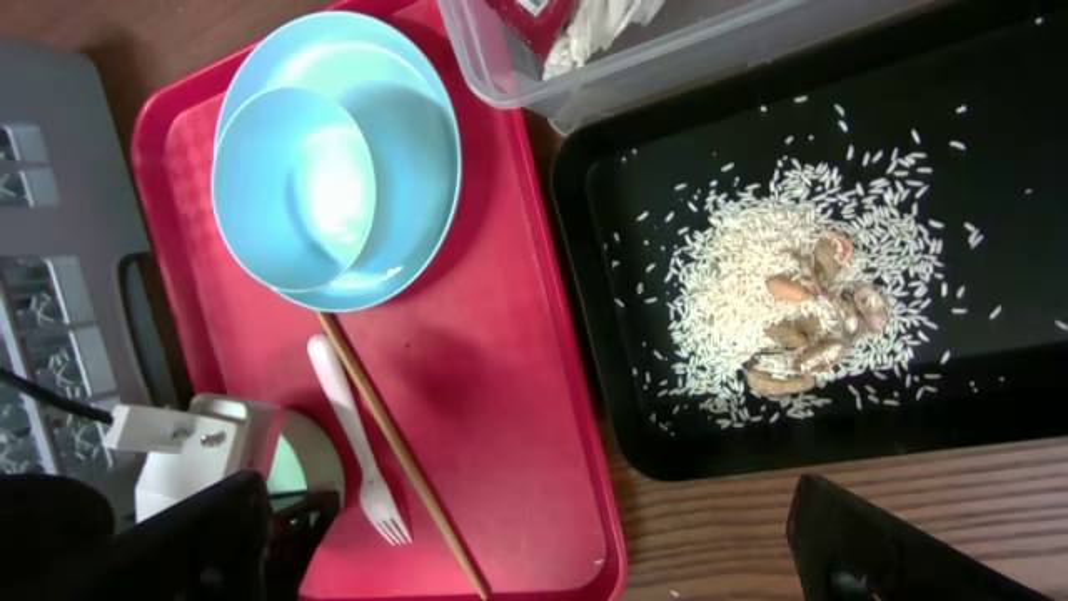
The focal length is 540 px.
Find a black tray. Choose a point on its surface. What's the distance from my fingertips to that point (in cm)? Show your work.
Where the fingertips would meet: at (527, 498), depth ≈ 9.5 cm
Black tray: at (970, 55), depth ≈ 24.6 cm
Ahead = object depth − fingertip depth = 24.6 − 9.5 = 15.1 cm
Right of the fingertips ≈ 20.3 cm
Down from the fingertips ≈ -14.6 cm
Straight-line distance = √(ahead² + right² + down²) = √(15.1² + 20.3² + (-14.6)²) = 29.2 cm
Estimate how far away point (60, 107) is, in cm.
38.9
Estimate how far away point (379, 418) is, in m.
0.37
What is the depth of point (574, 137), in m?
0.27
